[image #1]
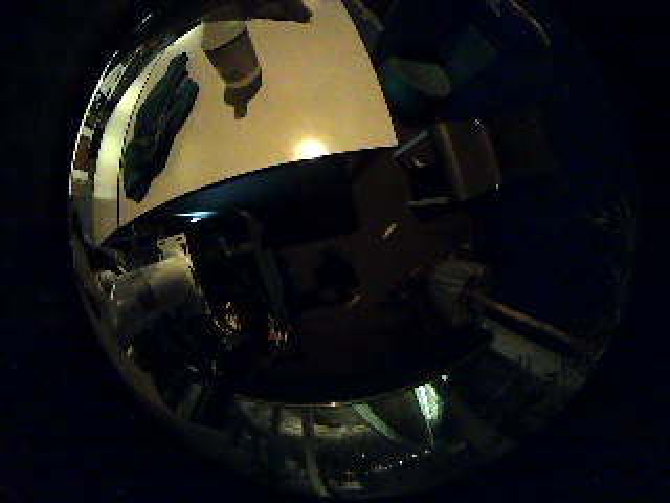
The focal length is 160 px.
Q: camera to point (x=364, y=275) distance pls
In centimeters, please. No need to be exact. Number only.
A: 112
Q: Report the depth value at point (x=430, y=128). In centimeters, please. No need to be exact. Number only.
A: 72
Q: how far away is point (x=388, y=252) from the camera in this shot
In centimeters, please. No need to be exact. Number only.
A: 116
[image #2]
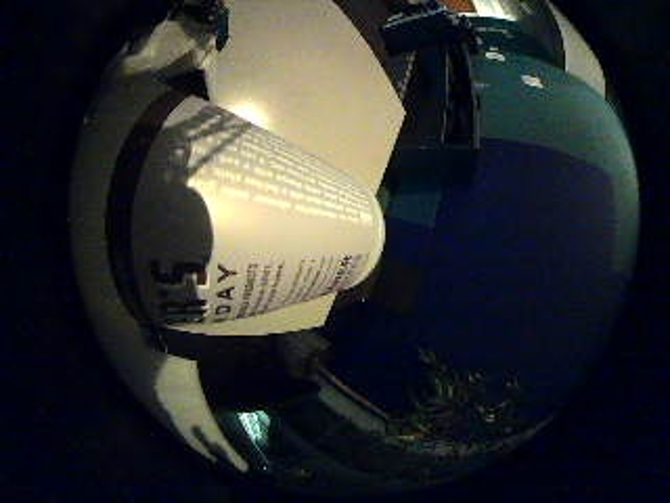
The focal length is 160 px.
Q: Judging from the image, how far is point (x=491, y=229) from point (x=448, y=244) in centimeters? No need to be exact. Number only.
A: 37
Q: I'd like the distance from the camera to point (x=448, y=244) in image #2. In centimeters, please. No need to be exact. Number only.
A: 114
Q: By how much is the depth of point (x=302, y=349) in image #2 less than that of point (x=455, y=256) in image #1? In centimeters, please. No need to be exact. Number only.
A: 26
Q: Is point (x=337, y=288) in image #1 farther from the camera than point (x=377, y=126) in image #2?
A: yes
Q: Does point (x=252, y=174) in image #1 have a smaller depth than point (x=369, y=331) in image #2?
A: yes
